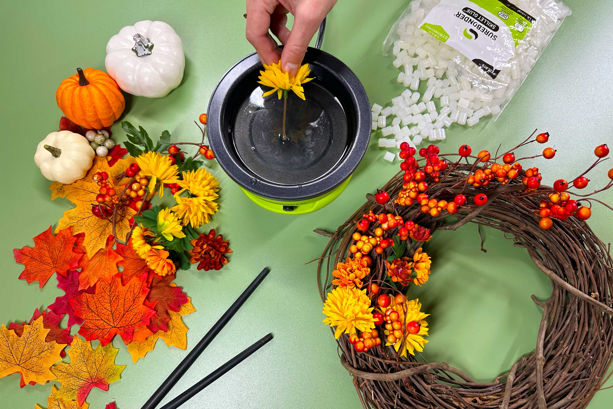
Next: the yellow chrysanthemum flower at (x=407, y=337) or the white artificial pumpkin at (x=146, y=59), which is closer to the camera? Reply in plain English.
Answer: The yellow chrysanthemum flower, by the look of it.
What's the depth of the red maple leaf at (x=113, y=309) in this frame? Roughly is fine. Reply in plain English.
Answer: About 564mm.
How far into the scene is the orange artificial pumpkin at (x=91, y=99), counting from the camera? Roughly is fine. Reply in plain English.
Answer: It's roughly 575mm from the lens.
